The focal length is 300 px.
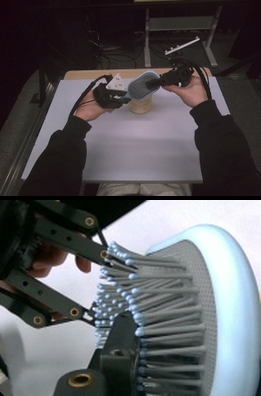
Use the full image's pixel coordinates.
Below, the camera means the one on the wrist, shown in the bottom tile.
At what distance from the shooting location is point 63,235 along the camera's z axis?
0.192m

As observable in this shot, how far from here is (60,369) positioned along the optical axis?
426mm

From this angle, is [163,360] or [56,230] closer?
[163,360]

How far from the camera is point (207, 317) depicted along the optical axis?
8.3cm

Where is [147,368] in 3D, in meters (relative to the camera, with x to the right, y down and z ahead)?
(0.005, 0.021, 0.086)

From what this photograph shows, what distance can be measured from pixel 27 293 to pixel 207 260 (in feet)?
0.431

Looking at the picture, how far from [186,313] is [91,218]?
5.24 inches

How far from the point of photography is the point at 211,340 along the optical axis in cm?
8.0

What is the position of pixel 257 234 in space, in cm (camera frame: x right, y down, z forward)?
(18.7, -9.3, 42.1)

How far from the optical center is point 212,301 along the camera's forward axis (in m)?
0.081

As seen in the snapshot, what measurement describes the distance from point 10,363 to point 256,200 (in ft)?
1.536

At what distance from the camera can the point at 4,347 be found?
50.1 cm

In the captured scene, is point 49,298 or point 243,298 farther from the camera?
point 49,298

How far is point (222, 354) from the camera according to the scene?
75 mm

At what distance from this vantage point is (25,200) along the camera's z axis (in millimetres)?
194

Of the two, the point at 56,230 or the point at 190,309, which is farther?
the point at 56,230

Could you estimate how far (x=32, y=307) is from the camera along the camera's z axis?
0.193m

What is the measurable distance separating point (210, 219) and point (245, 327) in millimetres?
441

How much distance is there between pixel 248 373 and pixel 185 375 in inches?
0.76

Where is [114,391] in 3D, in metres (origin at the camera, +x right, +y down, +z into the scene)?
(-0.004, 0.024, 0.074)

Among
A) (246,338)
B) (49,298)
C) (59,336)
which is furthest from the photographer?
(59,336)

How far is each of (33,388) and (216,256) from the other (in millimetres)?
405

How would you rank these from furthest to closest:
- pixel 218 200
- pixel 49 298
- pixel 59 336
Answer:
pixel 218 200 → pixel 59 336 → pixel 49 298
